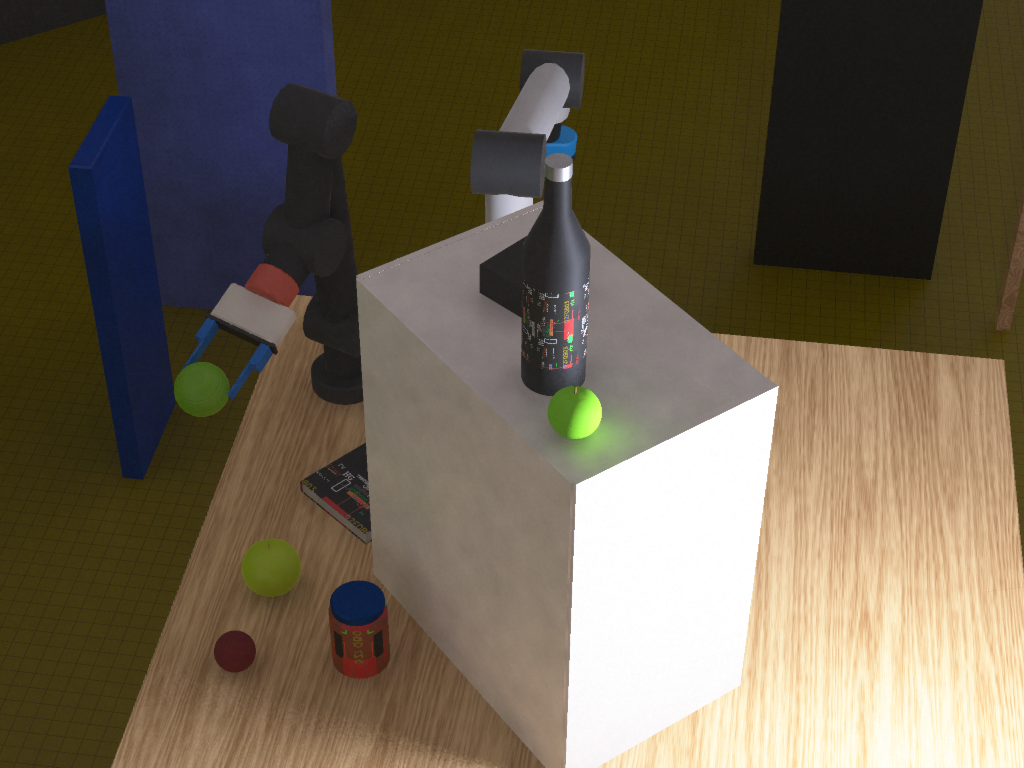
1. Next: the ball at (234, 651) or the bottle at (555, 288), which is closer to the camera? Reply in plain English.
Looking at the ball at (234, 651) and the bottle at (555, 288), what sits nearer the lens is the bottle.
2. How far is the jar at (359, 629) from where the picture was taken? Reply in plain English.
The z-distance from the camera to the jar at (359, 629) is 2.48 metres.
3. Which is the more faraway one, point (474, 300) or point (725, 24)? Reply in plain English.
Between point (474, 300) and point (725, 24), the one lying at greater depth is point (725, 24).
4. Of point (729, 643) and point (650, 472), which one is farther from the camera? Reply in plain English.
Of point (650, 472) and point (729, 643), the more remote from the camera is point (729, 643).
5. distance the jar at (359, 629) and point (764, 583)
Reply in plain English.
The jar at (359, 629) and point (764, 583) sit about 0.60 metres from each other.
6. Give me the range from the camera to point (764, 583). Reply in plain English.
The scene depth at point (764, 583) is 2.69 metres.
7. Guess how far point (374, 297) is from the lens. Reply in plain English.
The camera's distance to point (374, 297) comes out to 2.33 metres.
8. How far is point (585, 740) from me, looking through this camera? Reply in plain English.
Point (585, 740) appears at a camera distance of 2.38 metres.
